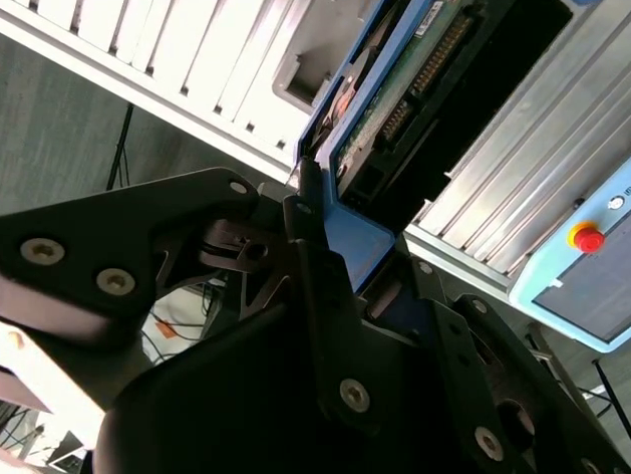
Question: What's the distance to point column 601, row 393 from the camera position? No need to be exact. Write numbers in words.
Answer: one hundred eighty-three centimetres

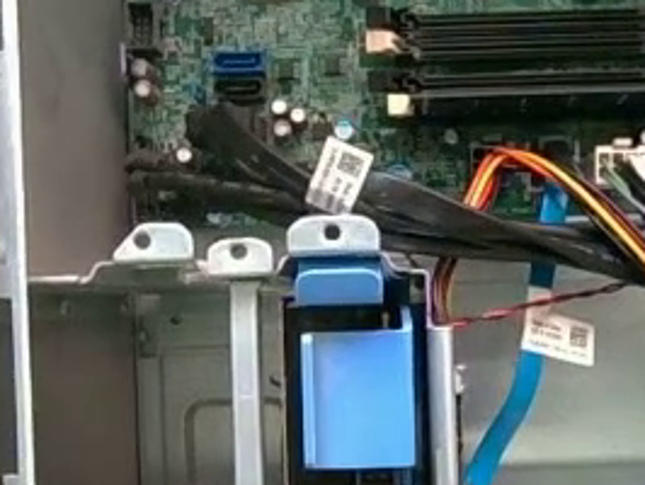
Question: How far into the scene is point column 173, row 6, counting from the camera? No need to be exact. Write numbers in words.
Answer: thirty-three centimetres

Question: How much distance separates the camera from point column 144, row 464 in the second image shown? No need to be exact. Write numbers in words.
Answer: thirty-four centimetres

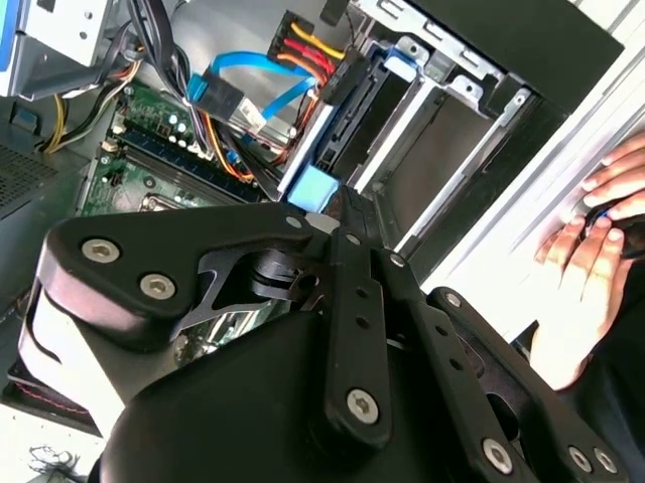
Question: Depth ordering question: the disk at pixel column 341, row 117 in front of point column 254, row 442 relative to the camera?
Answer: no

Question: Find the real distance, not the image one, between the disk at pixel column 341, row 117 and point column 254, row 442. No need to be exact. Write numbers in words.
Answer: nineteen centimetres

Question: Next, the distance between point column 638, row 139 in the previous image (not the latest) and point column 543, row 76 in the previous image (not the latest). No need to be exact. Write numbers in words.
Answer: four centimetres

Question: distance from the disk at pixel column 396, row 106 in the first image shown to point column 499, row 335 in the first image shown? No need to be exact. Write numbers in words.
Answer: seven centimetres

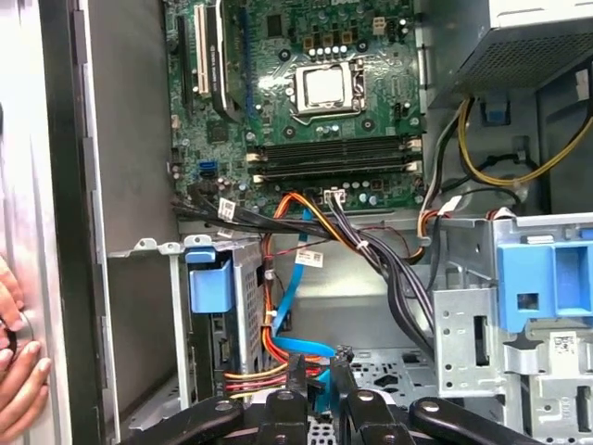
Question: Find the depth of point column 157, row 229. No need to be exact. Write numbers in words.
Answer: thirty-four centimetres

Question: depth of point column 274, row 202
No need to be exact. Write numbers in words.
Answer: thirty-six centimetres

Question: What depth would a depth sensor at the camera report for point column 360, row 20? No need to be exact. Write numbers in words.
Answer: thirty-four centimetres

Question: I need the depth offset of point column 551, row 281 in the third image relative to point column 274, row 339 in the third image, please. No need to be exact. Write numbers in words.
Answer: thirty-four centimetres

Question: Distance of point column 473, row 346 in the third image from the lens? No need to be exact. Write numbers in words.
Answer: eleven centimetres

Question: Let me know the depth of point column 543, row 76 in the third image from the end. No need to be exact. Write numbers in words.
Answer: thirty-one centimetres

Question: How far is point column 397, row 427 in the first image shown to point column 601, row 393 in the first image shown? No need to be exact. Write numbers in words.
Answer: two hundred twenty-nine centimetres

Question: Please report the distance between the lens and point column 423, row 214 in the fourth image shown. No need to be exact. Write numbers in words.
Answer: thirty-three centimetres

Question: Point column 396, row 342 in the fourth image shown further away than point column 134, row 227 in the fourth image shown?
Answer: yes

